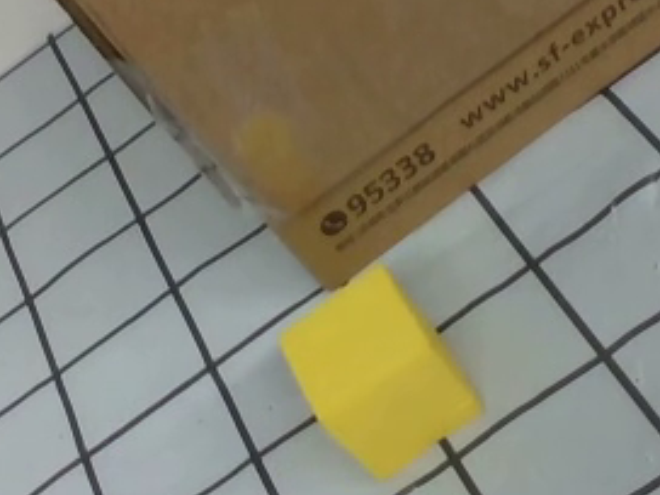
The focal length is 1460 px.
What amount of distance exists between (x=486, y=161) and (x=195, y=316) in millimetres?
106

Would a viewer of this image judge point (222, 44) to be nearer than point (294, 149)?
Yes

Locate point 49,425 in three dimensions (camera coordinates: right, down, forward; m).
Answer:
(-0.090, 0.058, 0.470)

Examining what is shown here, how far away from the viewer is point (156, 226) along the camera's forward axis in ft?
1.644

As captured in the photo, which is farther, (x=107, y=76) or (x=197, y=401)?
(x=107, y=76)

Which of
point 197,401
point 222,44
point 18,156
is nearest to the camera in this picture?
point 222,44

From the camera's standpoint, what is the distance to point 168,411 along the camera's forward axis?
17.71 inches

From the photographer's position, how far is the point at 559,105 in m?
0.437

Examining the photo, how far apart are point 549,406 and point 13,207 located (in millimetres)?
242

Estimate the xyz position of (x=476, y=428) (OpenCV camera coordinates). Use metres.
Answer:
(0.040, 0.049, 0.394)

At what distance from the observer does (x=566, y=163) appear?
43.3 cm

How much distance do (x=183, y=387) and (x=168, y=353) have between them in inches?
0.64

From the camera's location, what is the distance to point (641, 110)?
0.431m

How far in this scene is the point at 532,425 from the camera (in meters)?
0.387

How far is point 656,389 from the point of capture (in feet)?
1.233

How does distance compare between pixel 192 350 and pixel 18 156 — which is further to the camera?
pixel 18 156

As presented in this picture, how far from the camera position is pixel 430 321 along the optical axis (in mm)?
422

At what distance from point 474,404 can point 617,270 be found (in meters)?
0.055

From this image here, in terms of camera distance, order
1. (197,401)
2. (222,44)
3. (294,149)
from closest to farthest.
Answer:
(222,44), (294,149), (197,401)

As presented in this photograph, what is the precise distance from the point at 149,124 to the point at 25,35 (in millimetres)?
90

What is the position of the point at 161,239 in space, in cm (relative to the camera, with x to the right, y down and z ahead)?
(-5.7, -0.3, 49.7)

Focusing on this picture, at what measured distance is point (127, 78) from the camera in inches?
14.55
